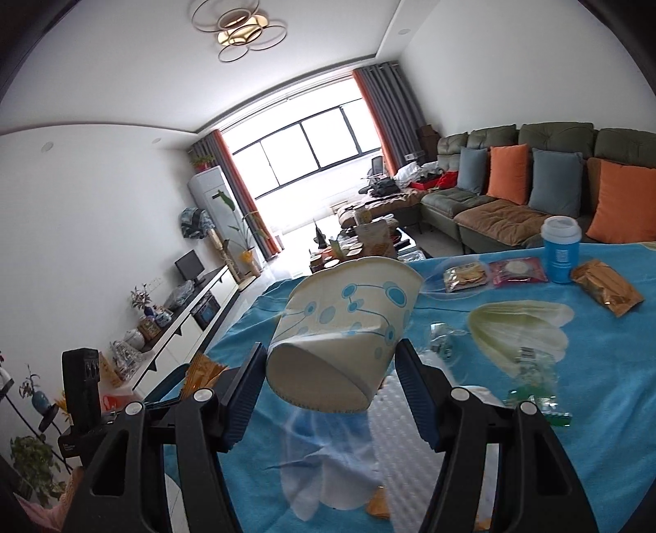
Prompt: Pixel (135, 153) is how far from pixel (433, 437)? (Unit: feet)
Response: ~11.7 ft

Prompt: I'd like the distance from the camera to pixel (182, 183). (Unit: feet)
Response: About 9.9 ft.

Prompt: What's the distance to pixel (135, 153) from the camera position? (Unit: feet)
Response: 6.8 ft or so.

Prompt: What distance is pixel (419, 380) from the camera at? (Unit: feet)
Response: It's about 0.3 ft away.

